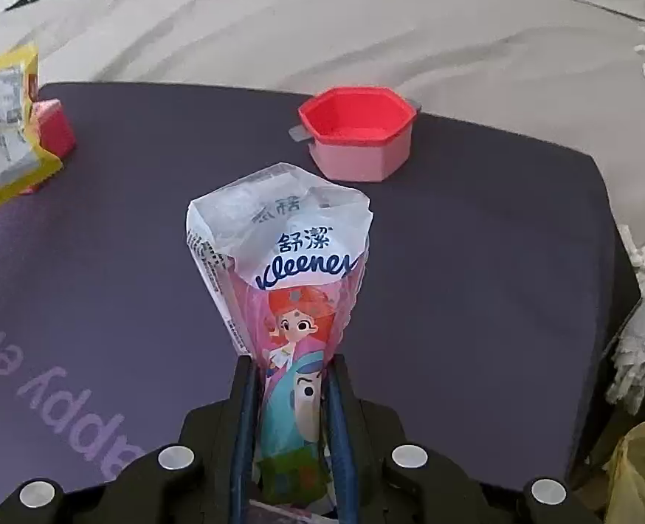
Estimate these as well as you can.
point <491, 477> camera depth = 151 millimetres
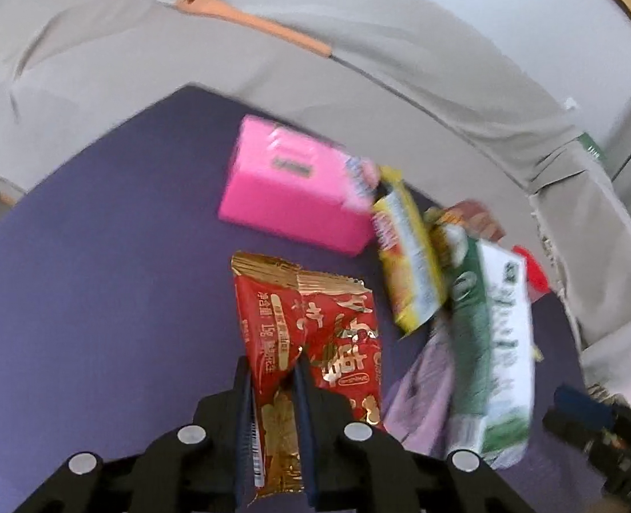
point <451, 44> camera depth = 739 millimetres
